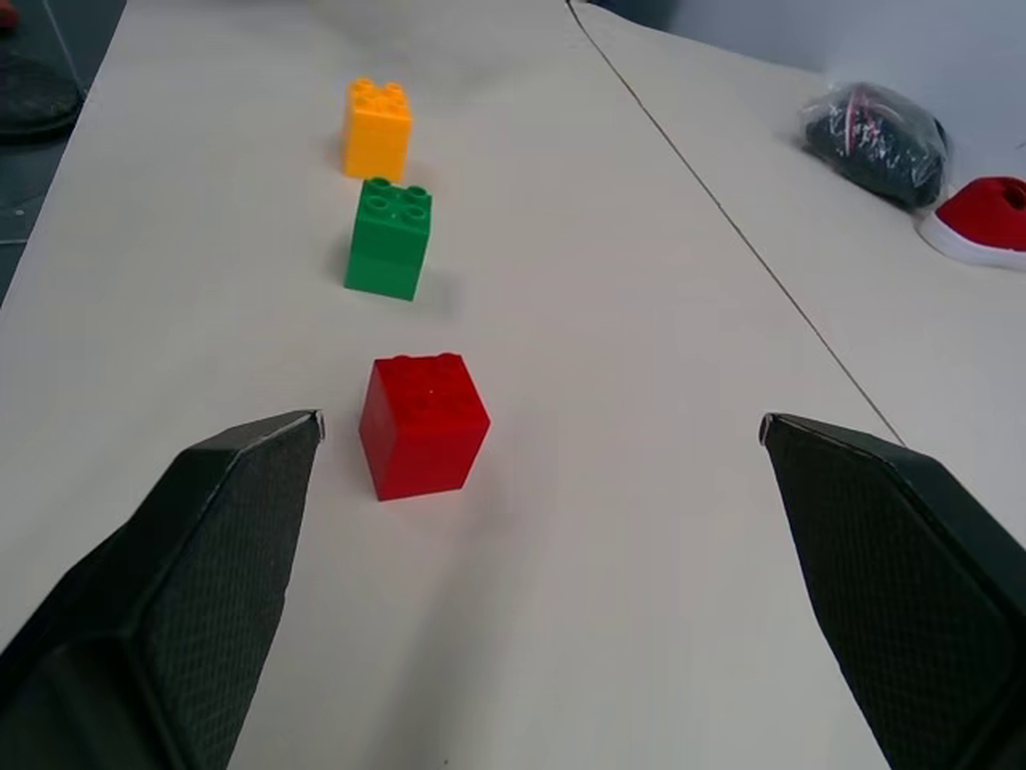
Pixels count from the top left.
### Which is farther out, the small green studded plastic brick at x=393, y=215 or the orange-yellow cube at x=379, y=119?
The more distant is the orange-yellow cube.

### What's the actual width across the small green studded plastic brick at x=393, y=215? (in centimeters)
2.9 cm

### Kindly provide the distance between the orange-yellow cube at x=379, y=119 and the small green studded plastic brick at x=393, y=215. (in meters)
Somewhere around 0.085 m.

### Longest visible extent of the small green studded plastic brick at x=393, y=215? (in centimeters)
4.5 cm, roughly.

